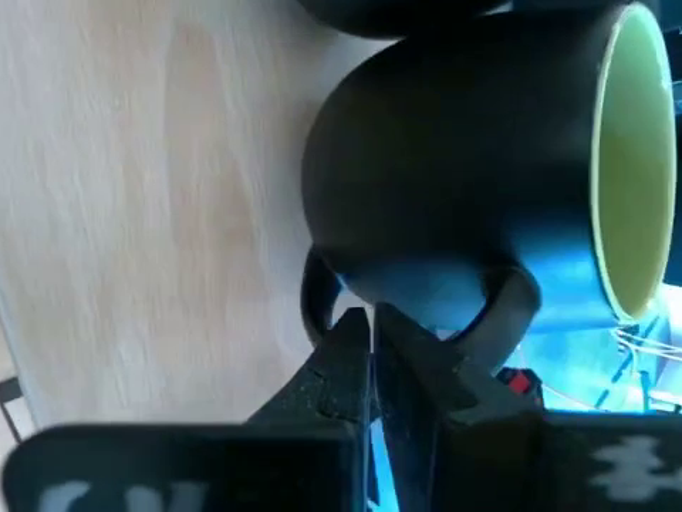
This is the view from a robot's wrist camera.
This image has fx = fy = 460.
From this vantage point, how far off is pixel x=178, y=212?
The camera is separated from pixel x=178, y=212 by 148 mm.
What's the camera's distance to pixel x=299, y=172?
Judging by eye, pixel x=299, y=172 is 184 mm from the camera.
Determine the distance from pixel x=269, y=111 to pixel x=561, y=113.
The straight-line distance between pixel x=269, y=111 and pixel x=561, y=113 is 101 mm.
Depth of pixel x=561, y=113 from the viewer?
The depth of pixel x=561, y=113 is 118 mm.
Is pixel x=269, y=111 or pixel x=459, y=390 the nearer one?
Of pixel x=269, y=111 and pixel x=459, y=390, the camera is closer to pixel x=459, y=390.
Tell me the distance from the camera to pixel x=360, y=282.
The distance from the camera to pixel x=360, y=282 comes out to 158 mm.
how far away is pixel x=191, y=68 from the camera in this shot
From the lens, pixel x=191, y=68 is about 150 mm away.
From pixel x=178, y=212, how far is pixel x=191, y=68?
Pixel x=191, y=68 lies at a distance from pixel x=178, y=212 of about 48 mm.
